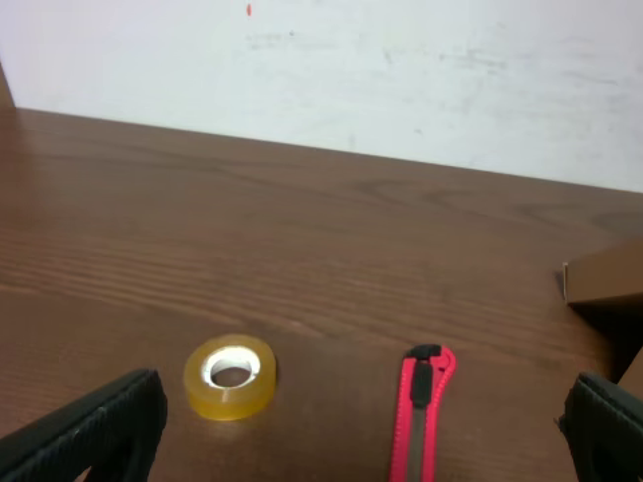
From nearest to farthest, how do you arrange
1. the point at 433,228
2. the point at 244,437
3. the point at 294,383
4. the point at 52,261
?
the point at 244,437, the point at 294,383, the point at 52,261, the point at 433,228

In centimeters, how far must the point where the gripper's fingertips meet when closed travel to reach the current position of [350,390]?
20.7

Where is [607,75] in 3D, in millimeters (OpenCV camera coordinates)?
(340, -197, 484)

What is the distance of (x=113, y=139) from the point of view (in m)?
0.614

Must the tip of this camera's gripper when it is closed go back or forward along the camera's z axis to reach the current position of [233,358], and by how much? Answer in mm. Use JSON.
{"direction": "forward", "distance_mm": 201}

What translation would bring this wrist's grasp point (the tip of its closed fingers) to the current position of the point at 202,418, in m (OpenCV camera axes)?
(-0.080, 0.074, 0.177)

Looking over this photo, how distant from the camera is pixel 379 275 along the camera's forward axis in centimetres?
39.3

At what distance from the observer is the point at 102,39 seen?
0.605 meters

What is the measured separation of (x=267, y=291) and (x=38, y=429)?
0.989 feet

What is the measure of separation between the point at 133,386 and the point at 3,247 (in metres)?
0.400

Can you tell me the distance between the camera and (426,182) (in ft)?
1.815

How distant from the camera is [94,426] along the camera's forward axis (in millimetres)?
77

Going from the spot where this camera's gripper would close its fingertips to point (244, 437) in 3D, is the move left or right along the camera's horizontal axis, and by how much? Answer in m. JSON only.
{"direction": "left", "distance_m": 0.053}

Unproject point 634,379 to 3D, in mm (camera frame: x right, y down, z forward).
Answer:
(198, 88, 255)

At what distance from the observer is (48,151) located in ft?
1.877

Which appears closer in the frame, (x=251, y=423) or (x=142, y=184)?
(x=251, y=423)

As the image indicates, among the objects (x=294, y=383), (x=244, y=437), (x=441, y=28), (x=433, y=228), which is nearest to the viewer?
(x=244, y=437)

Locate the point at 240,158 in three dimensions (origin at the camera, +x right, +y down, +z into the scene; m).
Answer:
(-0.104, -0.108, 0.582)

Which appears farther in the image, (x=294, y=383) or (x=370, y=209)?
(x=370, y=209)

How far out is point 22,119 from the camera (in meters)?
0.654

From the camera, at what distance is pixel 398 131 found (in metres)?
0.582

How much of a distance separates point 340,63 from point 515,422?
0.453 m

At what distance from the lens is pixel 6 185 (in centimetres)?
49.8

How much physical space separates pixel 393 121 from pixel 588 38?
246mm

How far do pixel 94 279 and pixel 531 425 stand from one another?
35.1 cm

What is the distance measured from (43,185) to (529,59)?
57.2cm

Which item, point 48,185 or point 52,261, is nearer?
point 52,261
